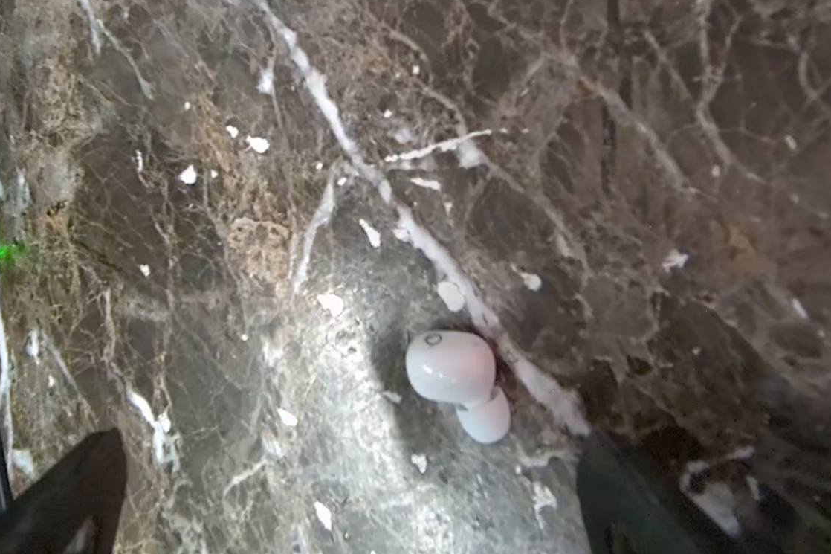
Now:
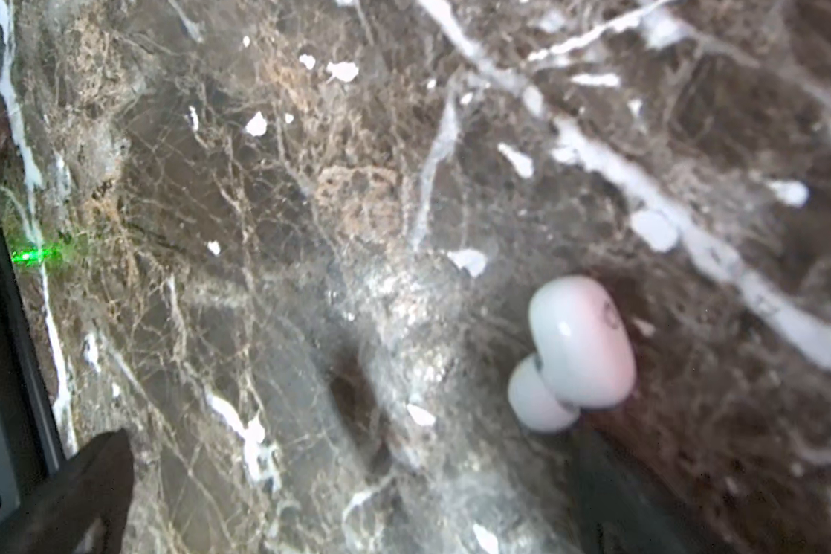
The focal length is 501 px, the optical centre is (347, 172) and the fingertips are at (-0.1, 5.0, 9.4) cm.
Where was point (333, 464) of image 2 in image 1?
[220, 452]
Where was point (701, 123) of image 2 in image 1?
[486, 225]
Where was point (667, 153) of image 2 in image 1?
[463, 243]
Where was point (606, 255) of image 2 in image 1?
[420, 310]
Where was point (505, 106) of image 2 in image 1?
[366, 192]
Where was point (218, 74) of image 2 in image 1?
[162, 128]
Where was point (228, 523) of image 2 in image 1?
[134, 497]
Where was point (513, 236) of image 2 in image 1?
[362, 289]
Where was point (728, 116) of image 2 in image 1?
[501, 223]
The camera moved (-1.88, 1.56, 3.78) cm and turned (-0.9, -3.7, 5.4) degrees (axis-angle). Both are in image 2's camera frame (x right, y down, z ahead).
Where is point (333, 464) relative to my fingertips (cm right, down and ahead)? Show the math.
In image 1: (220, 452)
Lens distortion: small
Without the rotation = (220, 452) rotated by (0.9, 3.7, -5.4) degrees = (281, 447)
Parallax in x = 281 - 333 = -52 px
Pixels from centre = 281 - 347 = -66 px
Depth = (focal length * move right - pixels from centre * move ahead) / parallax = (501 * (-1.88) - (-66) * 3.78) / (-52) = (-941.88 - (-249.48)) / (-52) = -692.4 / (-52) = 13.3 cm
Right of the camera ~ -0.4 cm
Down from the camera ~ 7.2 cm
From the fingertips = (right, down, depth) - fingertips = (-0.4, 7.2, 13.3) - (-0.1, 5.0, 9.4) = (-0.3, 2.2, 3.9) cm
Would closing now pinch that exact spot? no
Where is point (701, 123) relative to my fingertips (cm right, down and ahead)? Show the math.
In image 1: (486, 225)
Lens distortion: small
Without the rotation = (486, 225) rotated by (0.9, 3.7, -5.4) degrees = (525, 203)
Parallax in x = 525 - 701 = -176 px
Pixels from centre = 525 - 347 = 178 px
Depth = (focal length * move right - pixels from centre * move ahead) / parallax = (501 * (-1.88) - 178 * 3.78) / (-176) = (-941.88 - 672.84) / (-176) = -1614.72 / (-176) = 9.2 cm
Right of the camera = (x - centre x) * depth / focal length = (701 - 347) * 9.2 / 501 = 6.5 cm
Down from the camera = (y - centre y) * depth / focal length = (123 - 172) * 9.2 / 501 = -0.9 cm
From the fingertips = (right, down, depth) - fingertips = (6.5, -0.9, 9.2) - (-0.1, 5.0, 9.4) = (6.6, -5.9, -0.2) cm
Would closing now pinch that exact spot? no
